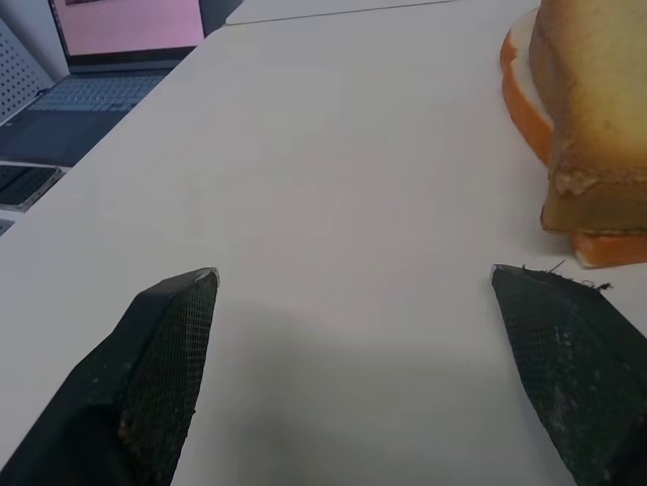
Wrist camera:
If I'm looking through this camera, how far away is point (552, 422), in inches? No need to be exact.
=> I'd estimate 3 inches.
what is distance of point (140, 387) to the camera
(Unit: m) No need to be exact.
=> Roughly 0.06 metres.
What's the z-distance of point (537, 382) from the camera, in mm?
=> Depth: 80 millimetres.
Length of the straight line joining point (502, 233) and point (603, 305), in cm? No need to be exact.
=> Just about 5 centimetres.
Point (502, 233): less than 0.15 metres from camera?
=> yes
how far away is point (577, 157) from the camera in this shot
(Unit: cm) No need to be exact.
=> 9 centimetres or so.
